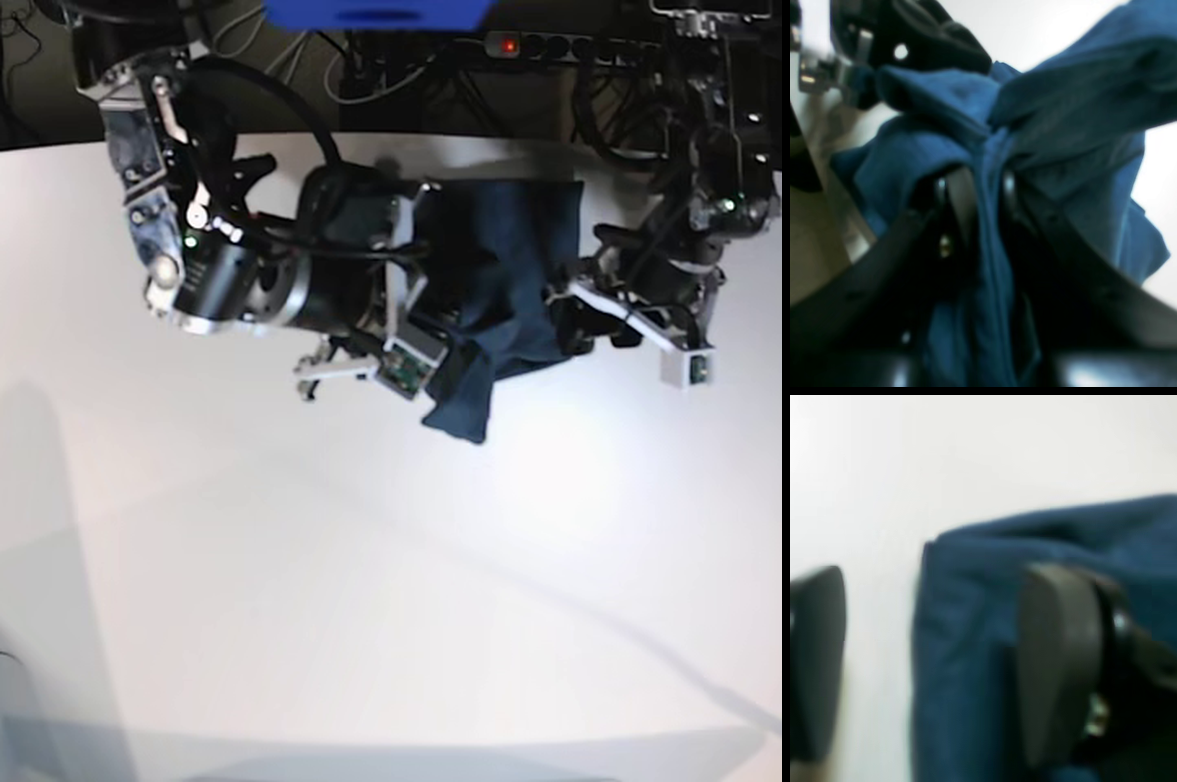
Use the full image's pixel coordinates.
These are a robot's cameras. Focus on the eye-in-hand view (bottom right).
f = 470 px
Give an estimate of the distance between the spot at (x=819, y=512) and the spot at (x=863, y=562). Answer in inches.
Approximately 0.8 inches
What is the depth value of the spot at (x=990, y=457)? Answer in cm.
Approximately 16.5 centimeters
